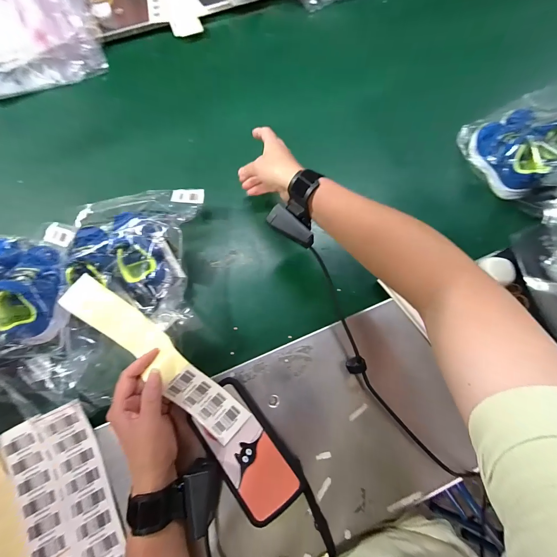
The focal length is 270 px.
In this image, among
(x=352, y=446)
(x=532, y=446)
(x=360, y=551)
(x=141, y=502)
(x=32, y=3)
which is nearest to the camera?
(x=532, y=446)

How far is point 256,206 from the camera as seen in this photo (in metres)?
0.49

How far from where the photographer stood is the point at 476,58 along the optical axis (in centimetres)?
59.9

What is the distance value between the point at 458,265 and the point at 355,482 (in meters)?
0.36

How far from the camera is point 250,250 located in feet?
1.56

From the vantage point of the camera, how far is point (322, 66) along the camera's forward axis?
71.7 centimetres

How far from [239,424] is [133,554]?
155mm

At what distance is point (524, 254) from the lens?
36.7 cm

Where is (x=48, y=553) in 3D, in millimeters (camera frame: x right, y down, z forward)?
(-271, 324, 318)

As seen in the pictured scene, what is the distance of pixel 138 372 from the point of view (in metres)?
0.32

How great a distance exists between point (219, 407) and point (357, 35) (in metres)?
0.90

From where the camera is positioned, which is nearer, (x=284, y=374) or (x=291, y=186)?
(x=291, y=186)

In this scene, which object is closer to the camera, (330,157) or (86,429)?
(86,429)

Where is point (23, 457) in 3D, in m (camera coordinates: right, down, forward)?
(-0.326, 0.228, 0.344)

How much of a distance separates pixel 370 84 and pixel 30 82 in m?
0.80

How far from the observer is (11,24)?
53.1 centimetres

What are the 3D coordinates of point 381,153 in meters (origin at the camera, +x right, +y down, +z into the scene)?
(0.294, -0.357, 0.767)

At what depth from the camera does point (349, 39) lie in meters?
0.69

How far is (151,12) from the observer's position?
62.4cm

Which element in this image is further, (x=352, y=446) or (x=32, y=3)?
(x=32, y=3)

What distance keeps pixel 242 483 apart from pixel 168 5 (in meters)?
0.95

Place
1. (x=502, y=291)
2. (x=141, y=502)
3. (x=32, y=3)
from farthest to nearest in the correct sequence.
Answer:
(x=32, y=3) → (x=141, y=502) → (x=502, y=291)

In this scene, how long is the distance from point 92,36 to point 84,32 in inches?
0.59
